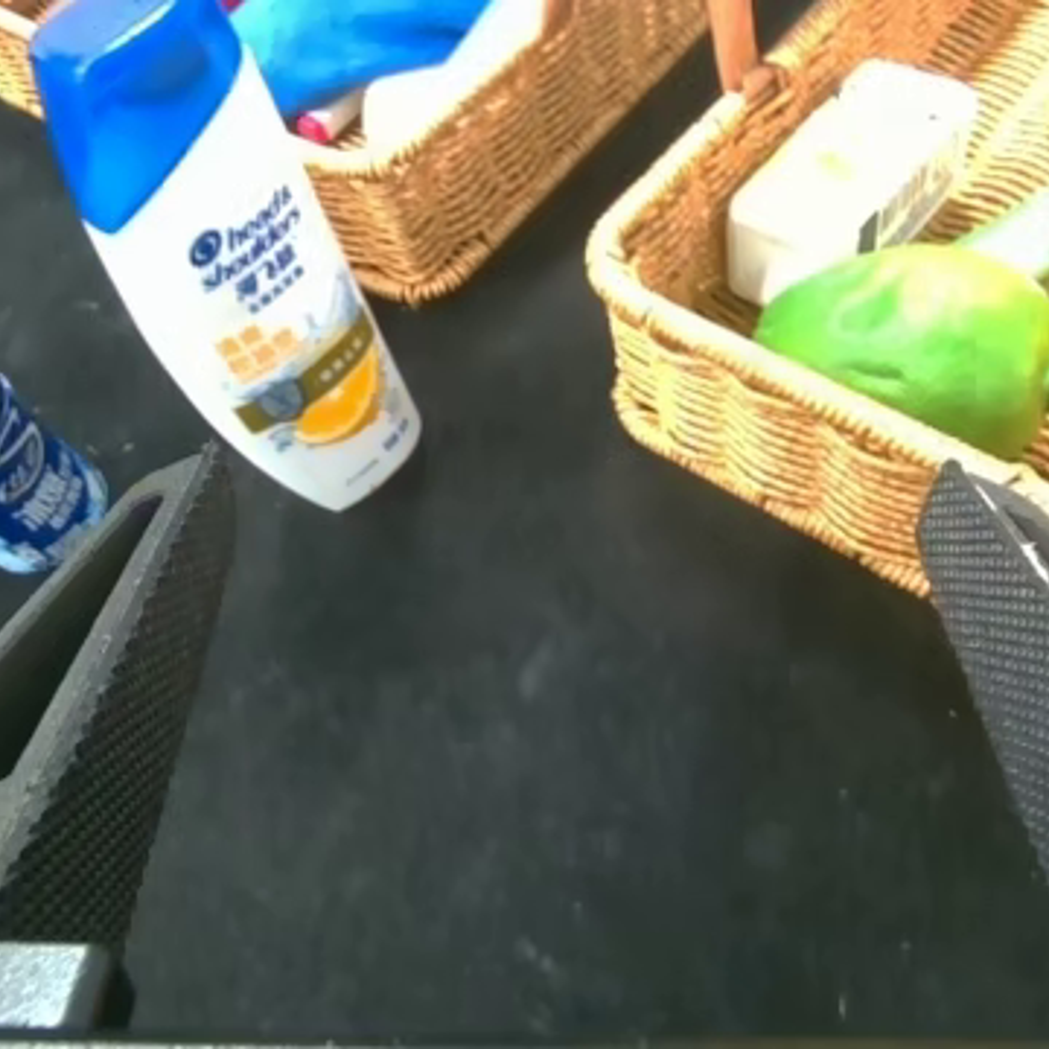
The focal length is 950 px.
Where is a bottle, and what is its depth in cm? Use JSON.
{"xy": [173, 144], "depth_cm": 21.7}
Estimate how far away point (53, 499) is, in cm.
32.5
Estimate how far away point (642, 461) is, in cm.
31.0
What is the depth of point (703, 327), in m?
0.25
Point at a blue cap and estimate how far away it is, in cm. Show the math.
Pixel: (135, 56)
Edge pixels: (50, 131), (238, 68)
Size in pixels = √((238 - 50)² + (131 - 68)²) = 198 px
Real size ≈ 4.4 cm
Distance = focal length · real size / size in pixels = 950 · 4.4 / 198 = 21.1 cm
